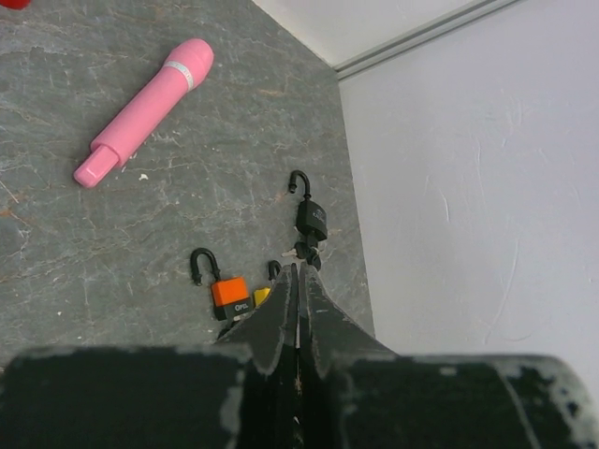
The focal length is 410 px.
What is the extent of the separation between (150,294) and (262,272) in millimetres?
176

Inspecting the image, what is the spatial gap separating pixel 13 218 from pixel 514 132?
0.75m

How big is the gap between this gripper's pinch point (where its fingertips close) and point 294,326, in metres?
0.06

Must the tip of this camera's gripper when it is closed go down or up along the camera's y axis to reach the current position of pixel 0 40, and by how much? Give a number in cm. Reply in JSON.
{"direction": "up", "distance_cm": 16.8}

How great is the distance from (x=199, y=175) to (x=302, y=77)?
0.37 meters

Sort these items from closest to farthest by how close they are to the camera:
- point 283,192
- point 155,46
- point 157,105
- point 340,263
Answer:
1. point 157,105
2. point 155,46
3. point 283,192
4. point 340,263

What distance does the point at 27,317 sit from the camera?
303 mm

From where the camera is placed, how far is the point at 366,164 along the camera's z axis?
2.879 ft

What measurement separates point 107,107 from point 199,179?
126mm

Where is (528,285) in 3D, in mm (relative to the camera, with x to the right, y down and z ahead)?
(396, 106, 691)

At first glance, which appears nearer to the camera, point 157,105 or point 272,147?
point 157,105

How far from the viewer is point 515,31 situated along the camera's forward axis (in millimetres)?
737

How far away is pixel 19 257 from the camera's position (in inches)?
12.12

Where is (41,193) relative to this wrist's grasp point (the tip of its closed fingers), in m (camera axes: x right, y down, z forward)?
(-0.210, -0.044, 0.181)

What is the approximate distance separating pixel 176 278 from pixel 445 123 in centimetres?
61.3

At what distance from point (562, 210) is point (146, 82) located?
2.180 feet

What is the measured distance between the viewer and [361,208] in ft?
2.81

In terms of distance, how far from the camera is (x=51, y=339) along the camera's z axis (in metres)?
0.31

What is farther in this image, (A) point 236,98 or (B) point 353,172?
(B) point 353,172

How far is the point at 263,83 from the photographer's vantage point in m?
0.64

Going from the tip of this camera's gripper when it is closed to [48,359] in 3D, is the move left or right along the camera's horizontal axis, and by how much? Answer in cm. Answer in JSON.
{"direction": "left", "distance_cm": 2.1}

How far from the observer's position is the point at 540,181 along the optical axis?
2.277 ft

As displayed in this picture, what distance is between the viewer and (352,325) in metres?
0.09

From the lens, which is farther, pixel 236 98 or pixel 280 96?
pixel 280 96

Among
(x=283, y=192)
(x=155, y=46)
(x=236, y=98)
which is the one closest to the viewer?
(x=155, y=46)

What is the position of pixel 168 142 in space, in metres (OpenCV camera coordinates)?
(-0.146, -0.091, 0.453)

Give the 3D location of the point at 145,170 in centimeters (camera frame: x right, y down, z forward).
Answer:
(-15.9, -5.6, 42.0)
